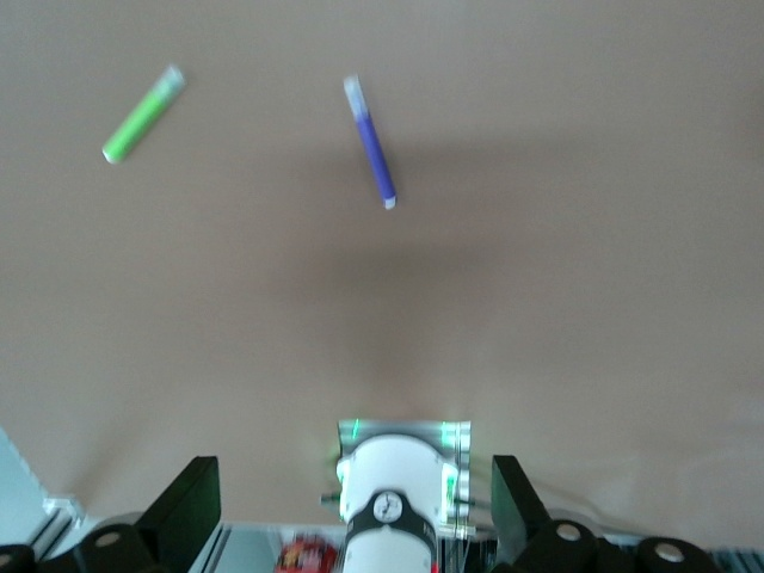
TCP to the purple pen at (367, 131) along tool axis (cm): 32.6
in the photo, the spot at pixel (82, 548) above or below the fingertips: below
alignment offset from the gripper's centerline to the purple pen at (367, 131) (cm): left: 0.9 / up: 19.8
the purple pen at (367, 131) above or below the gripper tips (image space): above
